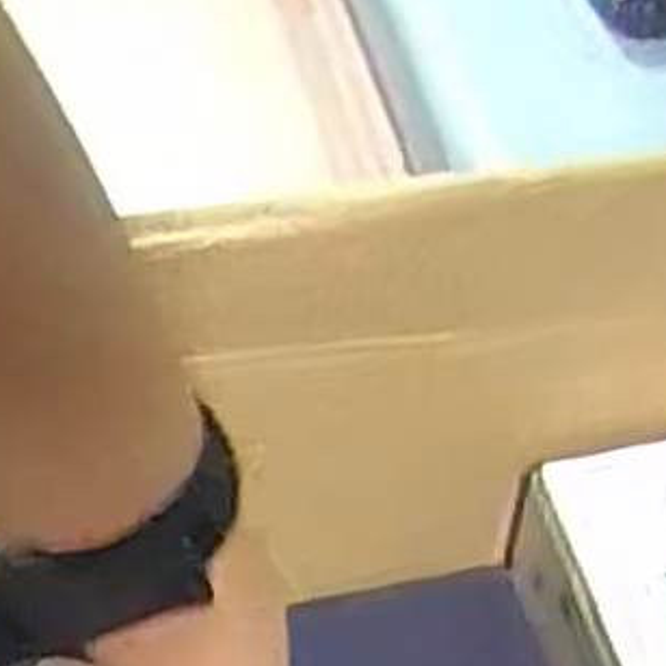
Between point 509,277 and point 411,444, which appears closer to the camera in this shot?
point 509,277

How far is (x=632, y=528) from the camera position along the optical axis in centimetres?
53.0

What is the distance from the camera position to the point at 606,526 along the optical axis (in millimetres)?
526

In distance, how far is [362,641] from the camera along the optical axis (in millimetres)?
572

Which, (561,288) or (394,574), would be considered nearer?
(561,288)

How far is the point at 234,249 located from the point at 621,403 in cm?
16.0

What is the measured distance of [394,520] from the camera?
572 millimetres

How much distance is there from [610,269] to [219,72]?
44.33 inches

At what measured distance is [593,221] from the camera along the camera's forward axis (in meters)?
0.478

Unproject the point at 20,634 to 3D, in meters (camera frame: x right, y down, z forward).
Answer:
(-0.071, 0.069, 0.380)

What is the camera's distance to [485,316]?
50.4 centimetres

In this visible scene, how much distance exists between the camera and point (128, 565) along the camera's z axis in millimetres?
372

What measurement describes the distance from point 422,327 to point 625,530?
9.4 cm

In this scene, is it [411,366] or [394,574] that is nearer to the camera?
[411,366]

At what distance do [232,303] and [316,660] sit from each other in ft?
0.496

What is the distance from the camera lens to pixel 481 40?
57.81 inches

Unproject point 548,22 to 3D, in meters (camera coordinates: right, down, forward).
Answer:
(0.173, -0.250, 1.413)

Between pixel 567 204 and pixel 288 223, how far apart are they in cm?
7.8

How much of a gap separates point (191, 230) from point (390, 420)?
0.383ft

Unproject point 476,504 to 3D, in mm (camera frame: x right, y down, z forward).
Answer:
(49, 58, 574)

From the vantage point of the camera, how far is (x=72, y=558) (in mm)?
371
